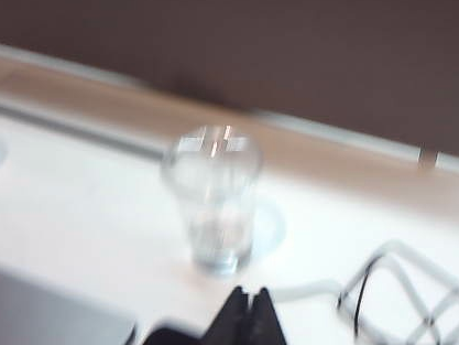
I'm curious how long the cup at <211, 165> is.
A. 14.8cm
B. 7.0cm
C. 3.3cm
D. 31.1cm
A. 14.8cm

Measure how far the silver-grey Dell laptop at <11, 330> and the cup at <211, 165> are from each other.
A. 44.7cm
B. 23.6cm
B. 23.6cm

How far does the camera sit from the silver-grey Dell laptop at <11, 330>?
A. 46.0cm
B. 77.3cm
A. 46.0cm

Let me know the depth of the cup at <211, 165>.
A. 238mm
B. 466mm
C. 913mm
B. 466mm

